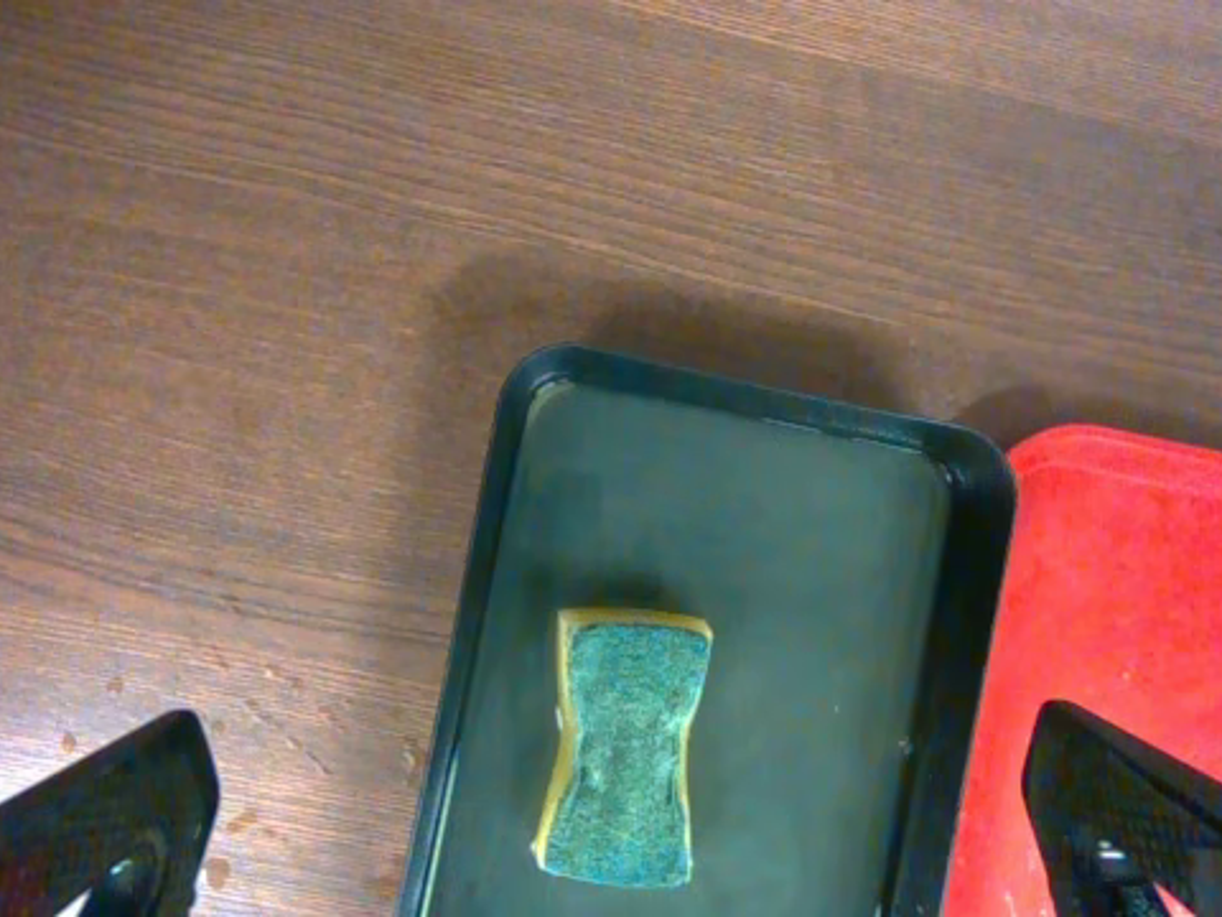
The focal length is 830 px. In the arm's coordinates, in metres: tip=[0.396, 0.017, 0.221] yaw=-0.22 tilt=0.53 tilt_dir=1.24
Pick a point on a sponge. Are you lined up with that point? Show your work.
Sponge: at (632, 653)
Where the gripper would land: (586, 590)
Offset right in the picture ~ 0.017 m
Offset up in the picture ~ -0.020 m
Picture right, in the arm's axes = (cos(yaw), sin(yaw)) = (cos(-0.22), sin(-0.22)) = (0.976, -0.218)
Picture up, in the arm's axes = (-sin(yaw), cos(yaw)) = (0.218, 0.976)
Move = offset right * picture right + offset up * picture up = 0.017 * (0.976, -0.218) + (-0.020) * (0.218, 0.976) = (0.012, -0.023) m
Goal = tip + move = (0.396, 0.017) + (0.012, -0.023) = (0.408, -0.006) m
Distance to move = sqrt(0.012**2 + (-0.023)**2) = 0.026 m
Lined up (within 0.02 m)? 0.026 >= 0.02, so no
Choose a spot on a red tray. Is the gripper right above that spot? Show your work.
Red tray: at (1220, 607)
Where the gripper would land: (586, 590)
Offset right in the picture ~ 0.266 m
Offset up in the picture ~ -0.007 m
Picture right, in the arm's axes = (cos(yaw), sin(yaw)) = (cos(-0.22), sin(-0.22)) = (0.976, -0.218)
Picture up, in the arm's axes = (-sin(yaw), cos(yaw)) = (0.218, 0.976)
Move = offset right * picture right + offset up * picture up = 0.266 * (0.976, -0.218) + (-0.007) * (0.218, 0.976) = (0.258, -0.065) m
Goal = tip + move = (0.396, 0.017) + (0.258, -0.065) = (0.654, -0.048) m
Distance to move = sqrt(0.258**2 + (-0.065)**2) = 0.266 m
Lined up (within 0.02 m)? 0.266 >= 0.02, so no
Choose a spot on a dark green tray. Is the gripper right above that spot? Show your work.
Dark green tray: at (780, 513)
Where the gripper would land: (586, 590)
Offset right in the picture ~ 0.076 m
Offset up in the picture ~ 0.030 m
Picture right, in the arm's axes = (cos(yaw), sin(yaw)) = (cos(-0.22), sin(-0.22)) = (0.976, -0.218)
Picture up, in the arm's axes = (-sin(yaw), cos(yaw)) = (0.218, 0.976)
Move = offset right * picture right + offset up * picture up = 0.076 * (0.976, -0.218) + 0.030 * (0.218, 0.976) = (0.081, 0.013) m
Goal = tip + move = (0.396, 0.017) + (0.081, 0.013) = (0.477, 0.030) m
Distance to move = sqrt(0.081**2 + 0.013**2) = 0.082 m
Lined up (within 0.02 m)? 0.082 >= 0.02, so no
